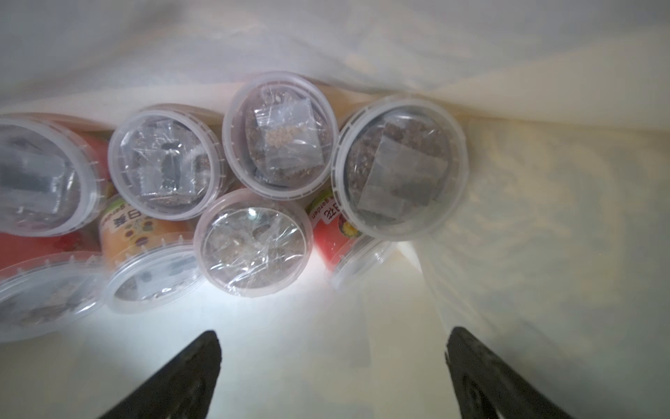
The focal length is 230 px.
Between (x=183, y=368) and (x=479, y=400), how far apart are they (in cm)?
9.8

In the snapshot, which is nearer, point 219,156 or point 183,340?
point 219,156

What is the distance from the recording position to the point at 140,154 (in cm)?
16.0

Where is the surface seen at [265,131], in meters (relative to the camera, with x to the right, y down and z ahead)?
(-0.046, -0.048, 0.159)

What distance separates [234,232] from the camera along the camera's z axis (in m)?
0.163

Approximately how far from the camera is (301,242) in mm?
176

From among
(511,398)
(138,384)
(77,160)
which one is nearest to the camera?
(511,398)

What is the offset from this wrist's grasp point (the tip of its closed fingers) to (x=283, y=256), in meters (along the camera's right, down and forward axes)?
(-0.037, -0.018, 0.078)

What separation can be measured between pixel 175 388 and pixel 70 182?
0.516ft

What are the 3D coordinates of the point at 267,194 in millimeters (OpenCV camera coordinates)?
(-45, -9, 161)

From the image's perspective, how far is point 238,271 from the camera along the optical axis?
0.165 meters

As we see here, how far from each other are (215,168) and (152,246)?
0.205ft

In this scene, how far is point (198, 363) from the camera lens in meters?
0.081

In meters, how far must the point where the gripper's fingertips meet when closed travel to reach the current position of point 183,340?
0.175

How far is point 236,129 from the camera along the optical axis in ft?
0.516

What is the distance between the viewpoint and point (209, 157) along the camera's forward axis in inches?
6.24

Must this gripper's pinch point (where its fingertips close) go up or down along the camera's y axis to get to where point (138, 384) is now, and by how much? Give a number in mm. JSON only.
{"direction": "down", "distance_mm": 82}

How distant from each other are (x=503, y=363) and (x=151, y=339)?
0.814 ft

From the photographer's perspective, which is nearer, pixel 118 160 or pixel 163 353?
pixel 118 160

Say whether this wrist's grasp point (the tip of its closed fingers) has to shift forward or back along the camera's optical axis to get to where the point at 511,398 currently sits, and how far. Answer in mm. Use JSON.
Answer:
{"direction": "back", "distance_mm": 33}

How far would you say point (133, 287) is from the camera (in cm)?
16.2

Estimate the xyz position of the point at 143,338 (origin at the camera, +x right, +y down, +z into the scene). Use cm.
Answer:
(-16.0, 10.2, 19.7)

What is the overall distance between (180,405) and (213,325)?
14.8cm

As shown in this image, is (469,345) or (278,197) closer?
(469,345)

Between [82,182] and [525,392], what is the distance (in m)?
0.236

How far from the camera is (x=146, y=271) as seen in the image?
15.8 cm

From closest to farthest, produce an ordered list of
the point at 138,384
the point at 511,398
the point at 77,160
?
the point at 511,398, the point at 77,160, the point at 138,384
